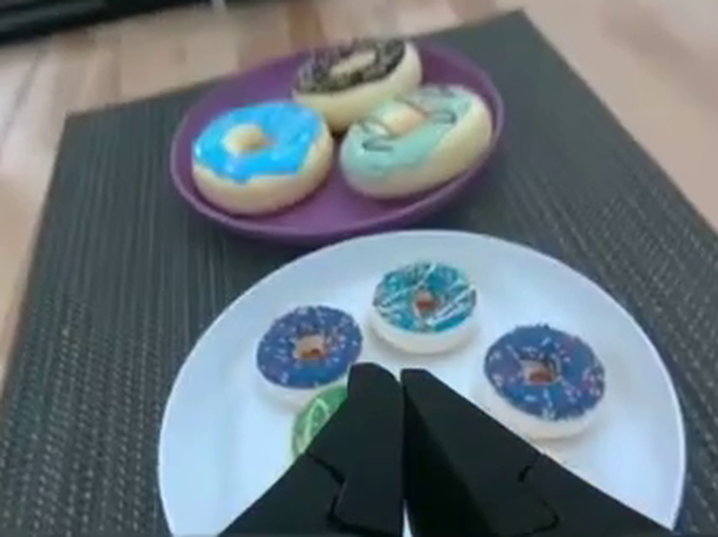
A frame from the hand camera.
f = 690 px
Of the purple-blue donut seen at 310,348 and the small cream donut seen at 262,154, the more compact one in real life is the purple-blue donut.
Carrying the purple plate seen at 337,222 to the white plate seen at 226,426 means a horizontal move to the left in the frame.
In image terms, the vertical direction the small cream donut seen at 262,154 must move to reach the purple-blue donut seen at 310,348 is down.
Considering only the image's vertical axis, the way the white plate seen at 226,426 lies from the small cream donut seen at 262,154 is down.
